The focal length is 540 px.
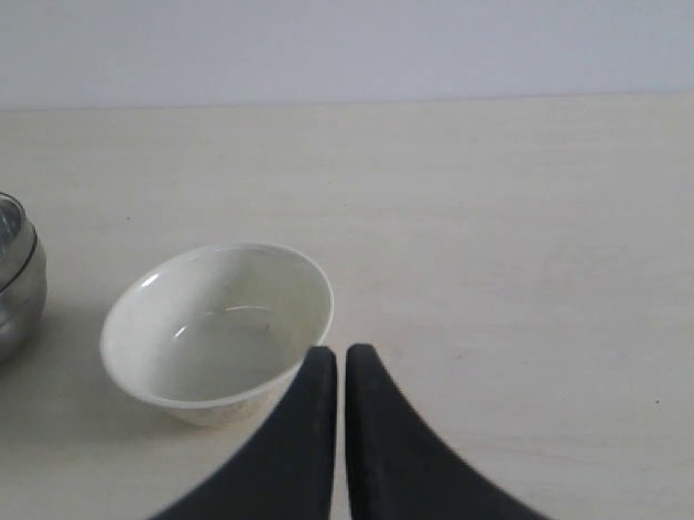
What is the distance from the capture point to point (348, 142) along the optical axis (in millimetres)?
595

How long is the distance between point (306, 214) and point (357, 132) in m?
0.174

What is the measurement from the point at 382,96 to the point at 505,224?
299mm

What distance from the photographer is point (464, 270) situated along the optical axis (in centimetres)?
41.2

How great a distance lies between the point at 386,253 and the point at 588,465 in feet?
0.674

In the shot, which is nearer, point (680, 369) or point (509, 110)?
point (680, 369)

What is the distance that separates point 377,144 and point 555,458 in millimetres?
383

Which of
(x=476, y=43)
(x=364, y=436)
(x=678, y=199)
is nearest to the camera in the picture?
(x=364, y=436)

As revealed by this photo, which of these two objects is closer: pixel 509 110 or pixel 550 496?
pixel 550 496

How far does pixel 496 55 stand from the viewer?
642 millimetres

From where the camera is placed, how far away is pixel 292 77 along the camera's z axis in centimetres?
67.3

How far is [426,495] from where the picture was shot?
6.6cm

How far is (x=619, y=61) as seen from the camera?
2.092ft

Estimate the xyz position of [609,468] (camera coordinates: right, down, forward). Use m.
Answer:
(0.134, 0.106, 0.285)

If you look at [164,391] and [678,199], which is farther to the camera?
[678,199]

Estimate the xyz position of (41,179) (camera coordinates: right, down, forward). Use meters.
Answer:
(-0.312, -0.083, 0.556)

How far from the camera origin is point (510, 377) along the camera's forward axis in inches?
13.09

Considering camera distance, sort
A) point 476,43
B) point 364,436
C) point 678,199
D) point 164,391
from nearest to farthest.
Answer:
point 364,436
point 164,391
point 678,199
point 476,43

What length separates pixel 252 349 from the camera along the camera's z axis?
13.70 inches

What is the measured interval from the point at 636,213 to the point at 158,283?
38.6 cm

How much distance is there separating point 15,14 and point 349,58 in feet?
1.314

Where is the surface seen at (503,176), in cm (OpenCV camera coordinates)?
(15.1, -8.0, 52.0)

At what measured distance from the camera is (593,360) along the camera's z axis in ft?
1.115
